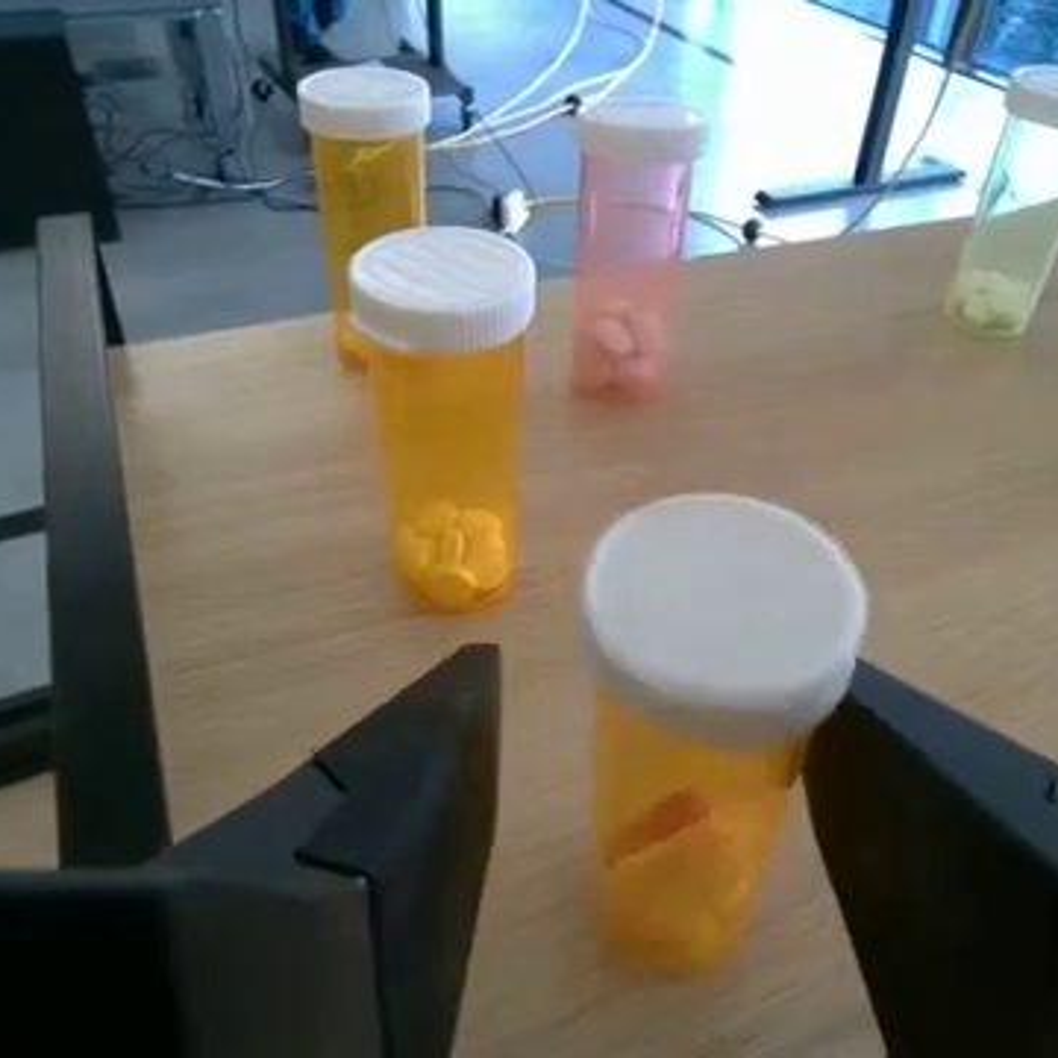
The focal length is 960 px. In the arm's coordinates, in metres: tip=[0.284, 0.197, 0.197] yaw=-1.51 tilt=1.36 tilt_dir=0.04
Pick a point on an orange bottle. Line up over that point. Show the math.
Orange bottle: at (712, 736)
Spot straight below the gripper: (644, 705)
Offset right in the image ≈ 0.002 m
Offset up in the image ≈ -0.019 m
Image right, in the arm's axes = (cos(yaw), sin(yaw)) = (cos(-1.51), sin(-1.51)) = (0.061, -0.998)
Image up, in the arm's axes = (-sin(yaw), cos(yaw)) = (0.998, 0.061)
Move = offset right × image right + offset up × image up = 0.002 × (0.061, -0.998) + (-0.019) × (0.998, 0.061) = (-0.019, -0.003) m
Target = tip + move = (0.284, 0.197) + (-0.019, -0.003) = (0.265, 0.194) m
Distance to move = √((-0.019)² + (-0.003)²) = 0.019 m
Lined up before moving (within 0.02 m)? 0.019 < 0.02, so yes
